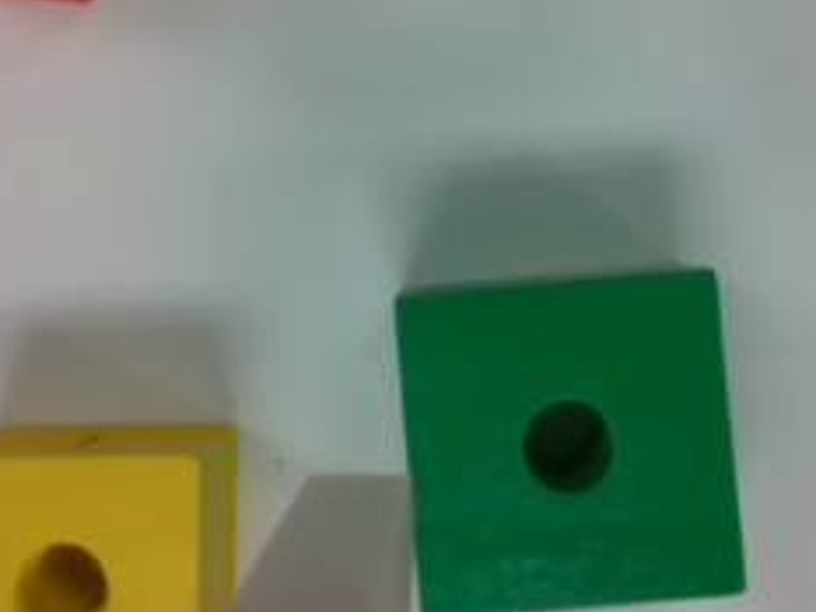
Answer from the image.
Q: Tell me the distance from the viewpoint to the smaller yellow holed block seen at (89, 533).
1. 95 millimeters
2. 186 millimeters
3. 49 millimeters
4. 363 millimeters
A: 2
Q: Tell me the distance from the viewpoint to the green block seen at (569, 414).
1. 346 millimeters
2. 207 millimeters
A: 2
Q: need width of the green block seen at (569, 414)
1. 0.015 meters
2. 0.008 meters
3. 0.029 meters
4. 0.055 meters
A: 4
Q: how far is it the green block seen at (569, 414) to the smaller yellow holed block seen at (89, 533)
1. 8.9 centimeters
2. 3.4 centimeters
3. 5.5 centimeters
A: 1
